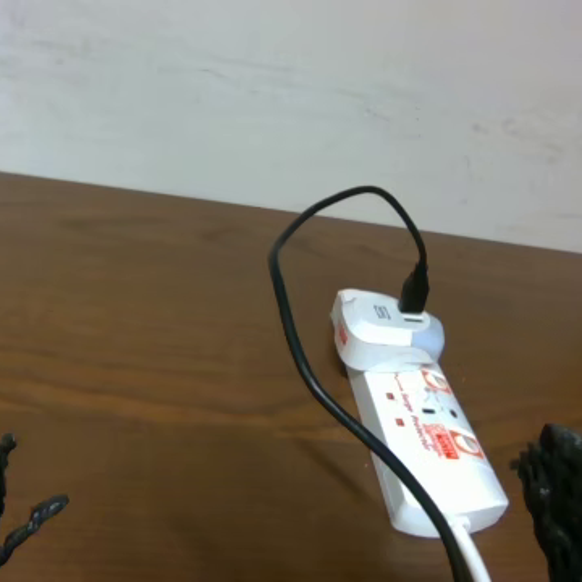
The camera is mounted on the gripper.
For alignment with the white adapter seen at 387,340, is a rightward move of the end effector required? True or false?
True.
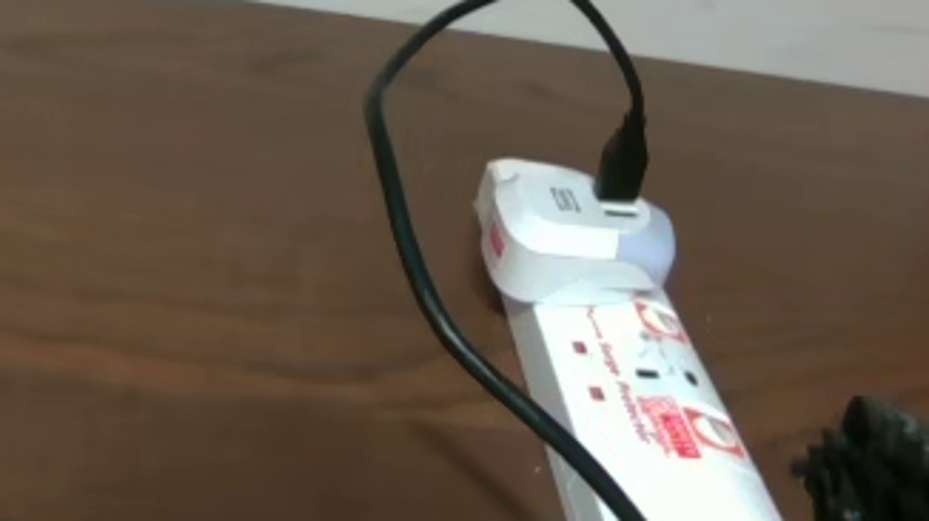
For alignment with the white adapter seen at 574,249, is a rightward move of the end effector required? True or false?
True.
